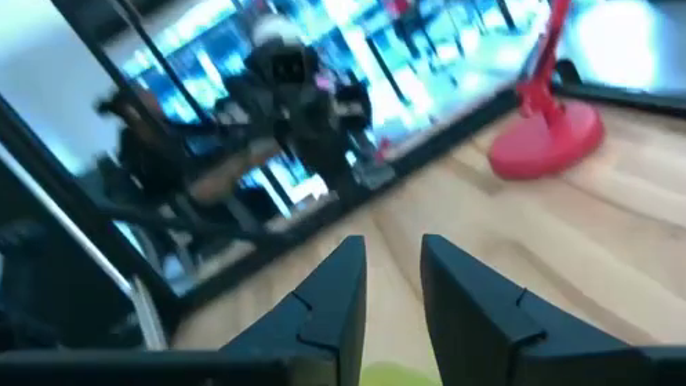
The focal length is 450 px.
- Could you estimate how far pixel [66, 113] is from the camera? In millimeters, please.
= 3188
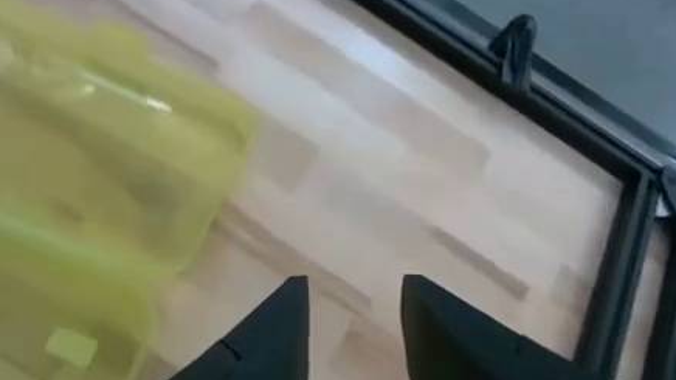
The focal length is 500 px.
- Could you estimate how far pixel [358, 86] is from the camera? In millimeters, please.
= 407
